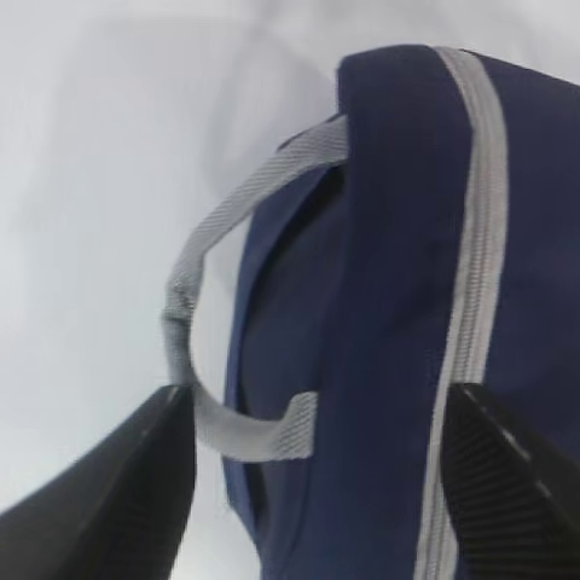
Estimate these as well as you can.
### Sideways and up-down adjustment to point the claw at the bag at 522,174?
0.073 metres right, 0.028 metres up

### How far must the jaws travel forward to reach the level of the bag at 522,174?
0.111 metres

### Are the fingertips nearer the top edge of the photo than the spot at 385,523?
yes

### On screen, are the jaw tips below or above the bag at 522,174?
below

